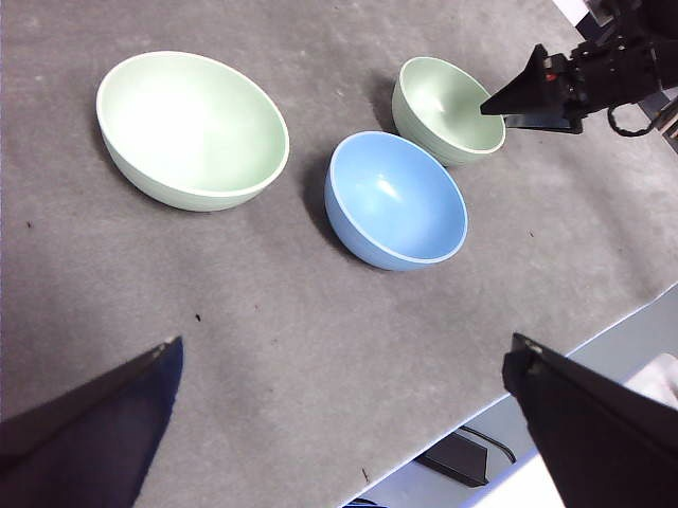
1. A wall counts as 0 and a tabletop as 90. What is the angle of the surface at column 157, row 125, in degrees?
51 deg
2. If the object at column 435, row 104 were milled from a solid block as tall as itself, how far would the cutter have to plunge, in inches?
2 inches
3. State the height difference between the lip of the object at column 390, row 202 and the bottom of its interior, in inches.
2 inches
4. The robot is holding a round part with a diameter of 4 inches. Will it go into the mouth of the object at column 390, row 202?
yes
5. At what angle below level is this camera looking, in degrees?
50 deg
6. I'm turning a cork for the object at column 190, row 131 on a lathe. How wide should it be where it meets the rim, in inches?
5 inches
